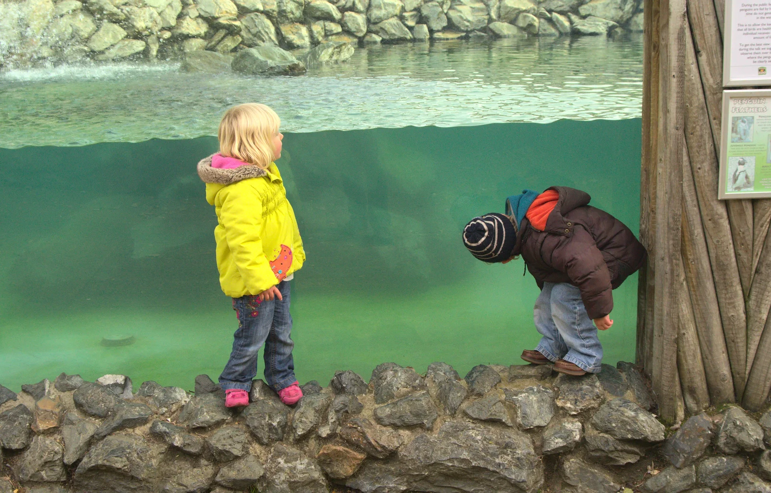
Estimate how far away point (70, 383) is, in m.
3.061
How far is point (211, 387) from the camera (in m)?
3.105
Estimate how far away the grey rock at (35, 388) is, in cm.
308.4
